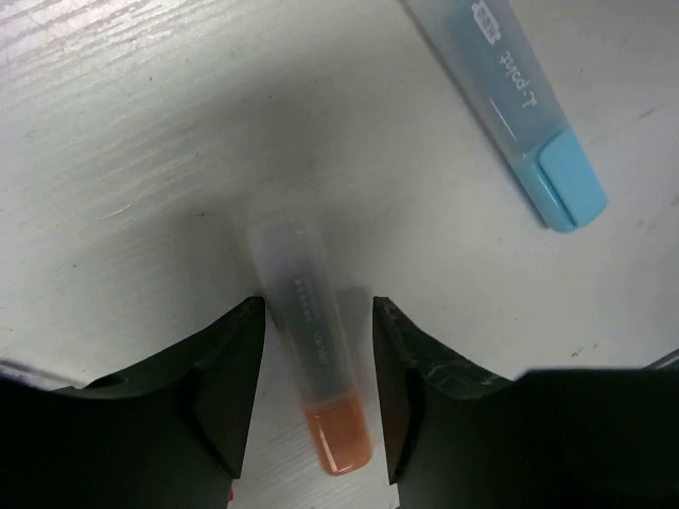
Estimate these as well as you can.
depth of pixel (66,256)
In inches, please.
=> Depth: 4.9 inches.
Could you figure out which of pixel (628,357) and pixel (372,163) is farther away?
=> My answer is pixel (628,357).
From this vantage point, how far off is pixel (577,243) (inches)?
=> Pixel (577,243) sits about 7.3 inches away.
Please report the distance between the lens and pixel (357,313). In inches, please.
=> About 6.5 inches.
